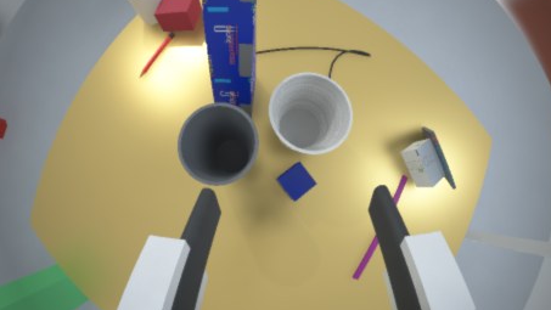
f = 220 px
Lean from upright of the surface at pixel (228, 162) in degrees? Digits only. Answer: 89
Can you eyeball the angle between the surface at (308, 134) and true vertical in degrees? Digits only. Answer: 90
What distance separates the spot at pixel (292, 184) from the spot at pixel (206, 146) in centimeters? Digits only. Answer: 10.6
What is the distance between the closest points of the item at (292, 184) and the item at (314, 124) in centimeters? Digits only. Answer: 1.1
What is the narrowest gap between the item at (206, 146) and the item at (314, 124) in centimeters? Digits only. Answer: 2.0
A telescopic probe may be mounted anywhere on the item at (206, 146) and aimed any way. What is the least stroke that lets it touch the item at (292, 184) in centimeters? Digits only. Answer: 3.4
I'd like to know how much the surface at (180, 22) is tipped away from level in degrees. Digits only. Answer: 90
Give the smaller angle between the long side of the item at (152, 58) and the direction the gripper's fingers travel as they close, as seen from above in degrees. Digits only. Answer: 60
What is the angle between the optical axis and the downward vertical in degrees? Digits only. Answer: 8
